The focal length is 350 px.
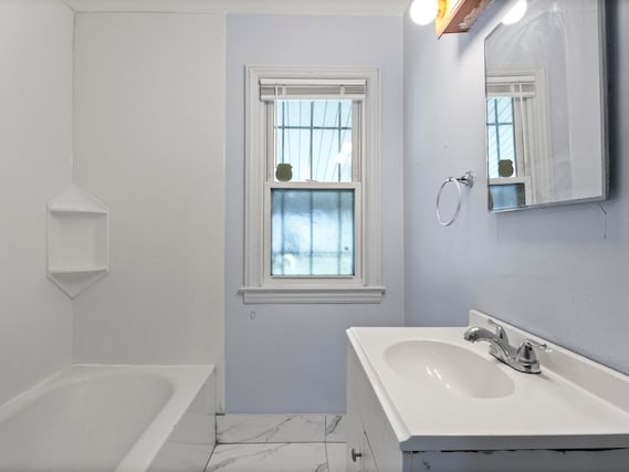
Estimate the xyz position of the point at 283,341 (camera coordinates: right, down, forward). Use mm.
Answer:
(-169, 572, 1890)

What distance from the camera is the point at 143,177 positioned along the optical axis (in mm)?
1857

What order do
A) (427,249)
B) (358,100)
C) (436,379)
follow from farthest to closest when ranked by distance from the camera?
(358,100)
(427,249)
(436,379)

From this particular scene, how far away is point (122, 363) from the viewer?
186 cm

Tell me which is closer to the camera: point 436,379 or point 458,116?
point 436,379

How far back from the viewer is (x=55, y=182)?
1.72 m

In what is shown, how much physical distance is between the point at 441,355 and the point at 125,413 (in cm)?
152

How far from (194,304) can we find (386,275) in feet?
3.50

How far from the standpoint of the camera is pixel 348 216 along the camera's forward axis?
1979 millimetres

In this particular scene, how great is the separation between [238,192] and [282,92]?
603 millimetres

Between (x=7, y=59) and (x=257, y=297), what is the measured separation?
1.51m

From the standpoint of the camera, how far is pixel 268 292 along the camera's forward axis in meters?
1.87

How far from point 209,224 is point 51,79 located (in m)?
1.03

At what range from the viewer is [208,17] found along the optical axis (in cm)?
187

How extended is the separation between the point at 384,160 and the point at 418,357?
1171 mm

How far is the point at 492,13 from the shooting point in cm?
111

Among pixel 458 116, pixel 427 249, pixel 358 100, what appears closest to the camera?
pixel 458 116

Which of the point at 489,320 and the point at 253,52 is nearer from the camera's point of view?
the point at 489,320

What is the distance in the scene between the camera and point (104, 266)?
6.00 feet

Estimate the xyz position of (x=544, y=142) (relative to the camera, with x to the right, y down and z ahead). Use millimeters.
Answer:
(576, -236, 879)

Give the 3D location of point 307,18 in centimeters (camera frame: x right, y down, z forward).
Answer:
(-4, -119, 189)

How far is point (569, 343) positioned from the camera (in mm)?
829
